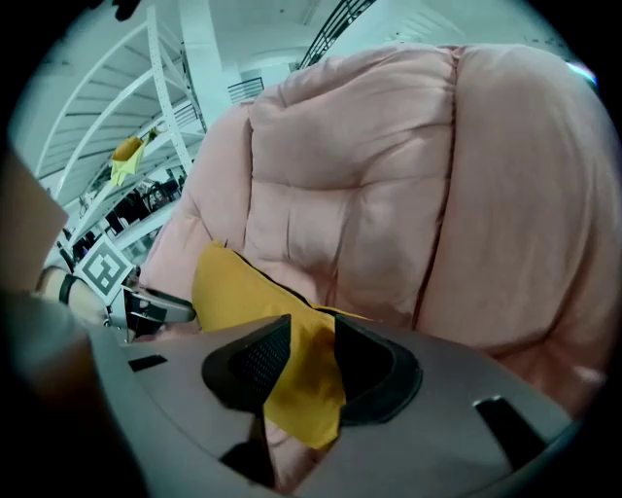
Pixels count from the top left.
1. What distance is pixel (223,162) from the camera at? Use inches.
Roughly 10.4 in.
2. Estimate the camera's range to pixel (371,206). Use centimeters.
Approximately 15.8 cm.
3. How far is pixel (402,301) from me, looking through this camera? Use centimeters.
Estimated at 13.3 cm.
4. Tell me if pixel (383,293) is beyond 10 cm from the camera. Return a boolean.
True
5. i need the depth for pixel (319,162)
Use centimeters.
I'd say 18.6 cm.
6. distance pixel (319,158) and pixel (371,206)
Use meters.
It comes to 0.098 m.
